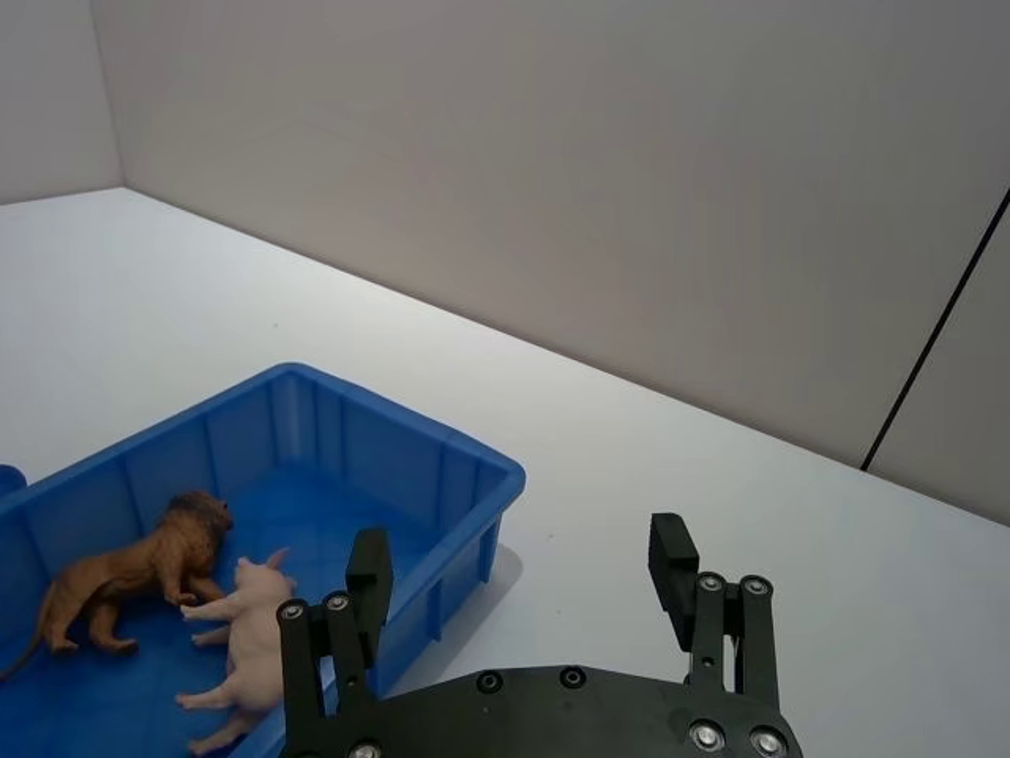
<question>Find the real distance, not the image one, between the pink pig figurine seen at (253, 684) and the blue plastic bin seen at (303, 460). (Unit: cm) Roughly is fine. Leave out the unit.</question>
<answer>18</answer>
